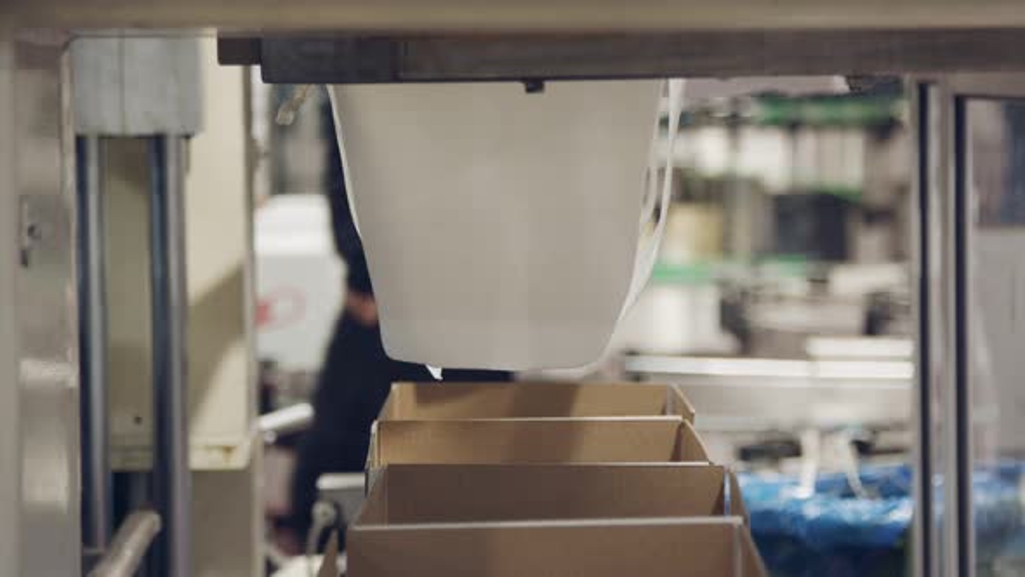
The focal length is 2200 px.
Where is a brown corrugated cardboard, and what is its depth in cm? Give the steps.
Pixel: (548, 492)
Endpoints: (363, 513), (725, 489)
Span in pixels = √((725 − 363)² + (513 − 489)²) = 363 px
Physical span ≈ 28.5 cm
Distance from the camera = focal length × physical span ÷ span in pixels = 2200 × 28.5 ÷ 363 = 172.7 cm
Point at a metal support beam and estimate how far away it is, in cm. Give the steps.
Pixel: (94, 351)
Endpoints: (91, 136), (98, 550)
Span in pixels = √((98 − 91)² + (550 − 136)²) = 414 px
Physical span ≈ 44.6 cm
Distance from the camera = focal length × physical span ÷ span in pixels = 2200 × 44.6 ÷ 414 = 237.0 cm
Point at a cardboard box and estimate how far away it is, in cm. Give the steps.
Pixel: (535, 442)
Endpoints: (372, 442), (699, 438)
Span in pixels = √((699 − 372)² + (442 − 438)²) = 327 px
Physical span ≈ 28.3 cm
Distance from the camera = focal length × physical span ÷ span in pixels = 2200 × 28.3 ÷ 327 = 190.4 cm
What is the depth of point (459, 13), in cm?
121.2
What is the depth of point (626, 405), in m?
2.117
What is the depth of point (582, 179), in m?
1.624
